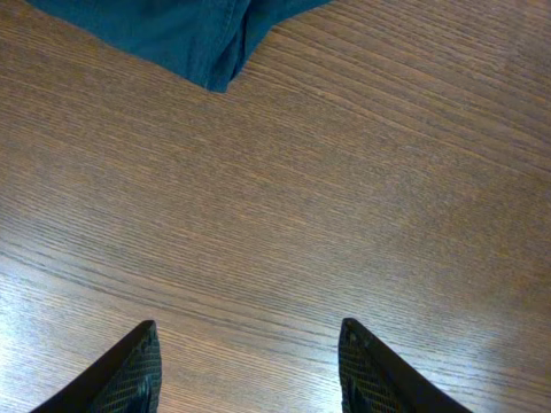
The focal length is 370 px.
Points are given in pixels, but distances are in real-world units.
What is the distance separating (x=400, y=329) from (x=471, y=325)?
0.049 m

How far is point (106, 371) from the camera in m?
0.066

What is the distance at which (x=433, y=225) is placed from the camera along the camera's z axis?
0.247 metres

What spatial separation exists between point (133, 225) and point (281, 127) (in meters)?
0.114

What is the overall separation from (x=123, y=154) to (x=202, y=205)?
0.059 m

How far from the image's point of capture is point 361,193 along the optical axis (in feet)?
0.788

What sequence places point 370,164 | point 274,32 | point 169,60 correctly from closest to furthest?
point 169,60 → point 274,32 → point 370,164

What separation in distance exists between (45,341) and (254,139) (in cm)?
20.5

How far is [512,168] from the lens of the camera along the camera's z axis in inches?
9.50

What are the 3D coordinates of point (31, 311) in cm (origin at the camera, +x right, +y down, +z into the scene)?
(-17.0, 7.3, 24.8)

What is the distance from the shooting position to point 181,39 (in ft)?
0.593

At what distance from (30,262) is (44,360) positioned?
0.250 feet

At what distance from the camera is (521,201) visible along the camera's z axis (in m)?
0.247

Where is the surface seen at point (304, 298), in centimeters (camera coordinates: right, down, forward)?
(1.9, 6.3, 25.5)

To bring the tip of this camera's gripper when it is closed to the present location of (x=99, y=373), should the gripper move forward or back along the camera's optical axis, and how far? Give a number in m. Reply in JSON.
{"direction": "back", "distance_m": 0.030}

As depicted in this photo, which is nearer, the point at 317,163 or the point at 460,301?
the point at 317,163

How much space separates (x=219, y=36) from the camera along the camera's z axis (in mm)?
182

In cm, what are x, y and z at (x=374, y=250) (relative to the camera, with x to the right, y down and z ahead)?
(6.5, 2.9, 24.9)

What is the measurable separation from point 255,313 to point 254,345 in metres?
0.025

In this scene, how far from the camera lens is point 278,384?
26.9 centimetres

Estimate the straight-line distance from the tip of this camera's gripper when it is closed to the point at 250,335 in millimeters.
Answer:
174

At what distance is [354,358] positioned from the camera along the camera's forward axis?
3.22 inches

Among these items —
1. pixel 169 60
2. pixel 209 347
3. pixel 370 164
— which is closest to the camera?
pixel 169 60

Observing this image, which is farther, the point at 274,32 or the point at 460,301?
the point at 460,301

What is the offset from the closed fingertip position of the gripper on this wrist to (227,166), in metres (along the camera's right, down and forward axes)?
(-0.023, -0.059, 0.137)

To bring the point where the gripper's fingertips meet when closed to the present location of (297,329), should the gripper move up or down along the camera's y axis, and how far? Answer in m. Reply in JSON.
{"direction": "down", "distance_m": 0.052}

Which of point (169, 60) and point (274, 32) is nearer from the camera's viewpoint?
point (169, 60)
